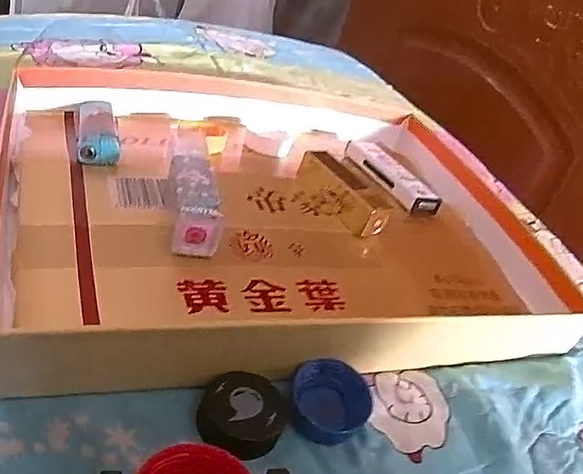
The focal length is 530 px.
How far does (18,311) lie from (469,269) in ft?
0.812

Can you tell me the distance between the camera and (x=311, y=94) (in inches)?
15.00

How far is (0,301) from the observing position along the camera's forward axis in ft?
0.532

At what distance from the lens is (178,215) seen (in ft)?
0.714

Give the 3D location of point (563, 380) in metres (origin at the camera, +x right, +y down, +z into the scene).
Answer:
(0.150, 0.068, 0.251)

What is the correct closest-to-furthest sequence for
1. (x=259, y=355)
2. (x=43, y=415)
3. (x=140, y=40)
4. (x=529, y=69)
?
(x=43, y=415), (x=259, y=355), (x=140, y=40), (x=529, y=69)

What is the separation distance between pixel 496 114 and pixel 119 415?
2.555 feet

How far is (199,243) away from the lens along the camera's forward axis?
0.226m

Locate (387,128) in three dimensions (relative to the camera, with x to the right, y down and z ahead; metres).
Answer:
(0.078, -0.089, 0.418)

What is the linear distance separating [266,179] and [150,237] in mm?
91

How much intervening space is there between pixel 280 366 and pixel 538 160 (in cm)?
67.0

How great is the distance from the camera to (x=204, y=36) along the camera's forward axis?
56.8 centimetres

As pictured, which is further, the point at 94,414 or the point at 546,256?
the point at 546,256

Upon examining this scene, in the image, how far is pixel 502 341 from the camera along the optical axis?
0.771 feet

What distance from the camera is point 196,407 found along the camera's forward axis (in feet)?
0.558

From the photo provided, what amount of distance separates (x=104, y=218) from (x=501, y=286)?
0.232 meters

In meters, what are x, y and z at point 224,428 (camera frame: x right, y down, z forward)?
(-0.020, 0.060, 0.156)

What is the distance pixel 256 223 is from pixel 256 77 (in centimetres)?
26.2

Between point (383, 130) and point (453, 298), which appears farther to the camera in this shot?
point (383, 130)

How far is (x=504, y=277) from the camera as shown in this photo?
31.9 cm

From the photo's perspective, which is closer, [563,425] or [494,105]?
[563,425]

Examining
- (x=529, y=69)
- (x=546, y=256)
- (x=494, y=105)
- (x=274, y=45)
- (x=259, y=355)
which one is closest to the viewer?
(x=259, y=355)

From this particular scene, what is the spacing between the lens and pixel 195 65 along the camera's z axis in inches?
18.42
